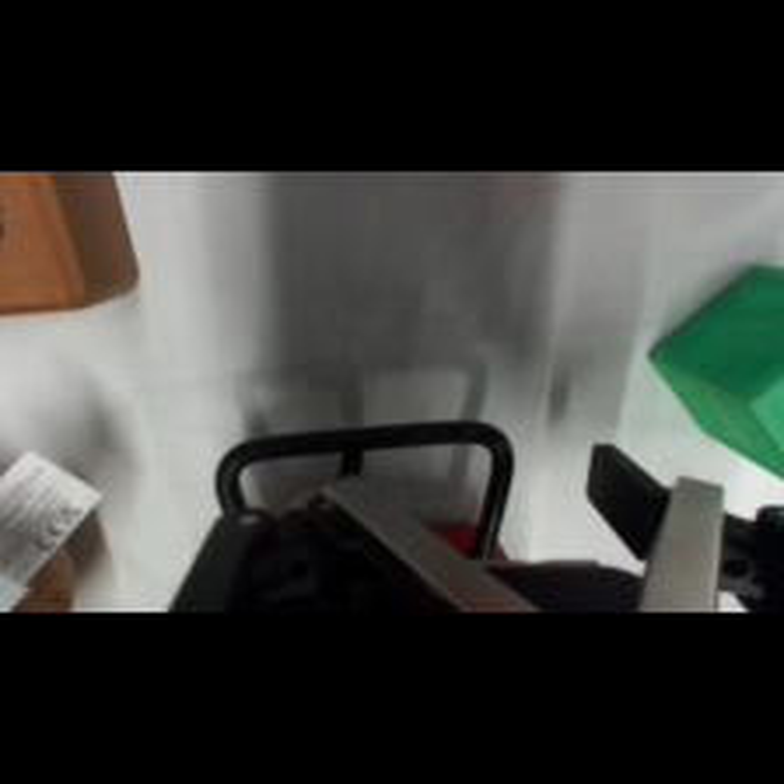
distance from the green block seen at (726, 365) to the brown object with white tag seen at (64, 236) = 22.0 centimeters
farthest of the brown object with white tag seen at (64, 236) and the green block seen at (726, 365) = the green block
